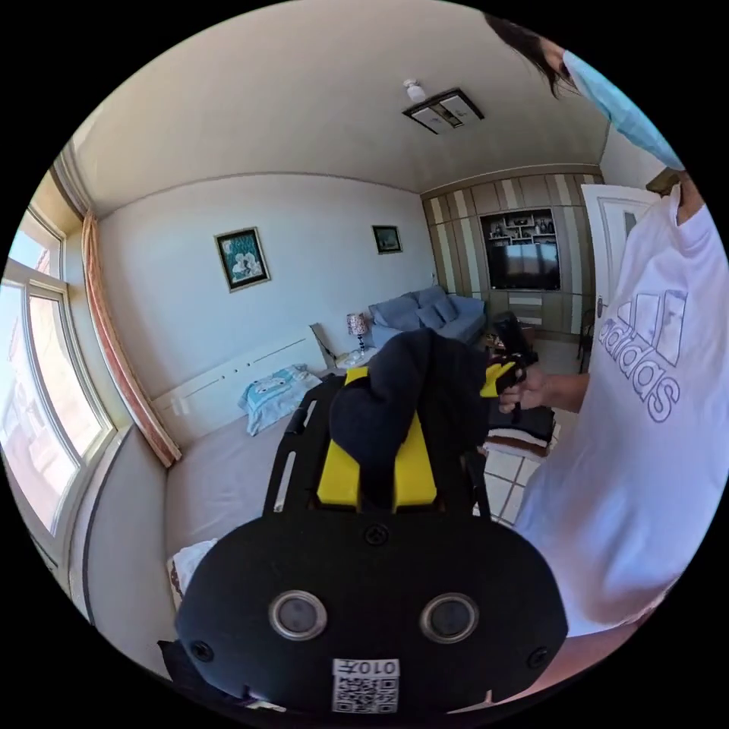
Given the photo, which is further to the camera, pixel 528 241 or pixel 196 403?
pixel 528 241

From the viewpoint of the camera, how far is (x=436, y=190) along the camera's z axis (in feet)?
10.93

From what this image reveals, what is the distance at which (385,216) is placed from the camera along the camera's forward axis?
3.04 metres

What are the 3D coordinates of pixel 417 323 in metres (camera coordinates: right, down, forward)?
(0.777, -0.740, 3.134)

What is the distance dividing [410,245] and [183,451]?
179.17 inches

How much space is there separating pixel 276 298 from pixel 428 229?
362.5cm

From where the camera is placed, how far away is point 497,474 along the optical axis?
785 mm

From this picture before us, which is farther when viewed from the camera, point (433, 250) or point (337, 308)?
point (433, 250)

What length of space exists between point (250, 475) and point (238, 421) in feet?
2.96

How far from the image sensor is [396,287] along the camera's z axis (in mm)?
3376

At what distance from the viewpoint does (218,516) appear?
35.12 inches

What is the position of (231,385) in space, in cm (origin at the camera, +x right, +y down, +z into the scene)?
(-140.6, 14.0, 198.4)

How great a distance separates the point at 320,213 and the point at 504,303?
359.8 cm

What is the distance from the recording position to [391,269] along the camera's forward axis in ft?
10.75

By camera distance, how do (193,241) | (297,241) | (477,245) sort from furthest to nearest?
(477,245)
(297,241)
(193,241)

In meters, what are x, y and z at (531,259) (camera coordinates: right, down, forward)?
(3.025, -2.062, 2.885)

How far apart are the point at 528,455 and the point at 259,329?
2512mm

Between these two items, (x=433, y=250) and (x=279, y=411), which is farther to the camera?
(x=433, y=250)

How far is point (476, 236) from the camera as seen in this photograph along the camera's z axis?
3336 mm

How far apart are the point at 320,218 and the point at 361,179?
1154mm

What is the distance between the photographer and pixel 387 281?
3246 mm

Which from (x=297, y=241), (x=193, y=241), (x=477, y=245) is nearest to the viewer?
(x=193, y=241)

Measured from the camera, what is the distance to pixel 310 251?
2.37 metres
